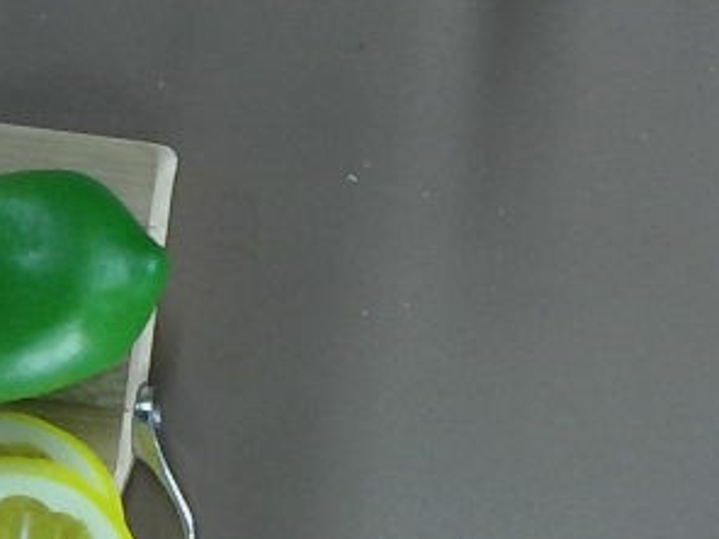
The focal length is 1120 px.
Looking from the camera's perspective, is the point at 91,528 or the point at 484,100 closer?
the point at 91,528

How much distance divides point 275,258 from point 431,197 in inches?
1.70

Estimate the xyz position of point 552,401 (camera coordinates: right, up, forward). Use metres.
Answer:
(0.050, -0.034, 0.295)

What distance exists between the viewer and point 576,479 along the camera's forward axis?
0.296 meters

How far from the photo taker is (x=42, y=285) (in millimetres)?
238

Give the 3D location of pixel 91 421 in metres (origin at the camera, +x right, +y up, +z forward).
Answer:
(-0.064, -0.036, 0.284)

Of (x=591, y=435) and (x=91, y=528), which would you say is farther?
(x=591, y=435)

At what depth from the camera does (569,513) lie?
29.7 centimetres

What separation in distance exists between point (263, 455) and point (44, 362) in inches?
2.94

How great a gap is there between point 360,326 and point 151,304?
63 millimetres

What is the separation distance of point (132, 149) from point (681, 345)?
0.149 m

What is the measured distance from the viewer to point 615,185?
0.290 m

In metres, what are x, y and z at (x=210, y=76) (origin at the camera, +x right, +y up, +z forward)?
(-0.039, 0.050, 0.292)

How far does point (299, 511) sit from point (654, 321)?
10.4 cm

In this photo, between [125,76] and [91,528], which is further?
[125,76]

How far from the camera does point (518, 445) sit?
29.6cm

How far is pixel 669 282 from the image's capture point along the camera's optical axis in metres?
0.291

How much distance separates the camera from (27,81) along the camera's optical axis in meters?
0.294

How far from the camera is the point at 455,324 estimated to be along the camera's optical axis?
0.294m

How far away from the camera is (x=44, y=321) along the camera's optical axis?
0.239m

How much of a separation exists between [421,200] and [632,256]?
5.7 cm
